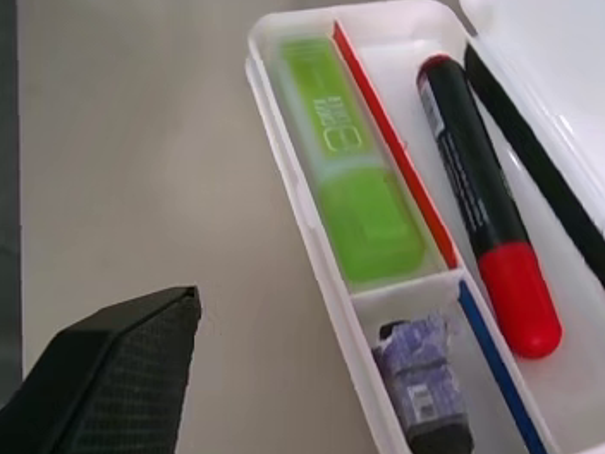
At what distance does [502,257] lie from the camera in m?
0.204

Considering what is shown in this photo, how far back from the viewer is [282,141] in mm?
235

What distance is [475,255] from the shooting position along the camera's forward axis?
0.217 m

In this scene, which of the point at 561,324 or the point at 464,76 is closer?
the point at 561,324

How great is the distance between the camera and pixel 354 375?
19.2 centimetres

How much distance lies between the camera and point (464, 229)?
9.11 inches

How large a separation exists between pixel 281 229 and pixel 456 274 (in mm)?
64

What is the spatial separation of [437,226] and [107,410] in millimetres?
157

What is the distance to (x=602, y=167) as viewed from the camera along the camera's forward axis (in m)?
0.218

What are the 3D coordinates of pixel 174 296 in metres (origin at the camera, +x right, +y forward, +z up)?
(-0.017, 0.096, -0.010)

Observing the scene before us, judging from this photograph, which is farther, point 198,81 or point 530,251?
point 198,81

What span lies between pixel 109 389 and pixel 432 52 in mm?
244

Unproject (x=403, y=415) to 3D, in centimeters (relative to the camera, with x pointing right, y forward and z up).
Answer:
(2.7, 18.2, -5.1)

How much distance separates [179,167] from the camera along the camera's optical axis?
252mm

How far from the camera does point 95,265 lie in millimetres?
223

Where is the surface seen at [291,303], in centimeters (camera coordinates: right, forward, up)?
(-0.3, 21.8, -2.4)

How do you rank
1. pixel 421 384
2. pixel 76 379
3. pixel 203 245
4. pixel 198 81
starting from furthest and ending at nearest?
pixel 198 81 > pixel 203 245 > pixel 421 384 > pixel 76 379

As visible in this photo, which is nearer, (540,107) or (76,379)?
(76,379)

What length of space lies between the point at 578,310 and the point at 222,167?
13.4 cm

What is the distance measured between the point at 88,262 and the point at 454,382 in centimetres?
12.0

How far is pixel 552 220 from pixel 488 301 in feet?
0.149

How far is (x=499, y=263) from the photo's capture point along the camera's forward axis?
0.669ft

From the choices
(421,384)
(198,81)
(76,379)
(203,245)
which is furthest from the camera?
(198,81)
